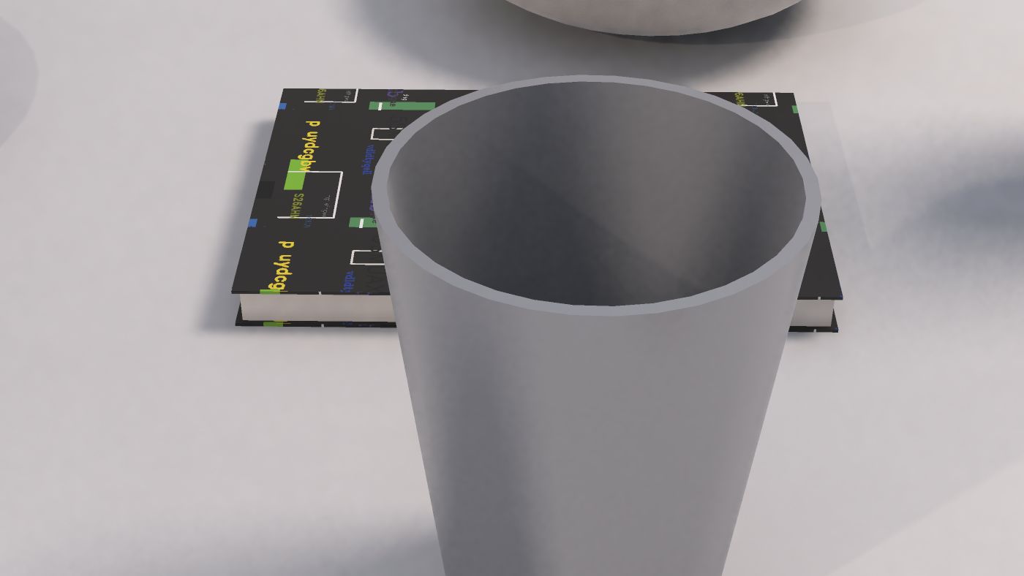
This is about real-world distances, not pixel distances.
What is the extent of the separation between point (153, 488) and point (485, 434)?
0.444ft

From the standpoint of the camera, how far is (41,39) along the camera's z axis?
62.9 cm

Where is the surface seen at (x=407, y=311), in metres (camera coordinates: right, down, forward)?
(-0.020, 0.005, 0.326)

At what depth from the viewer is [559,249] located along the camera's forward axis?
38.6 centimetres

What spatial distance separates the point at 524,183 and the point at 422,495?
0.313ft

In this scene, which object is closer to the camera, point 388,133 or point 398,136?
point 398,136

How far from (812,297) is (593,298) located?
106 millimetres

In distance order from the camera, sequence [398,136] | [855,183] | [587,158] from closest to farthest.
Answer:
1. [398,136]
2. [587,158]
3. [855,183]

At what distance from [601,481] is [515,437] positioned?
19 millimetres

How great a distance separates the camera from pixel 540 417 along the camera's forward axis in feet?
1.04

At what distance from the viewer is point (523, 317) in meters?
0.30

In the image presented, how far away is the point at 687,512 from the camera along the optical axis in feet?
1.12

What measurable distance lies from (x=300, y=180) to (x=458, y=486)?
202mm

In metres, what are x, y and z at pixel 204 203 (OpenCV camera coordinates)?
(-0.098, -0.027, 0.538)

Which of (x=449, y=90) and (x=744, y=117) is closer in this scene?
(x=744, y=117)

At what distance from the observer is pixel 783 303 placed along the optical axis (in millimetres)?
321

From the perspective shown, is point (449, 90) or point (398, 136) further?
point (449, 90)

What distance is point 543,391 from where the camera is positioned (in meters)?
0.31

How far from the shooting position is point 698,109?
362mm

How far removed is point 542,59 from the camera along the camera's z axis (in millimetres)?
617

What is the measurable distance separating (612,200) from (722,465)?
0.07 m

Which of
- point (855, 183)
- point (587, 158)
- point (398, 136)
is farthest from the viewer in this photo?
point (855, 183)

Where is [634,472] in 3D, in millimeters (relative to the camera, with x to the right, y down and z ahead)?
(24, 36, 327)
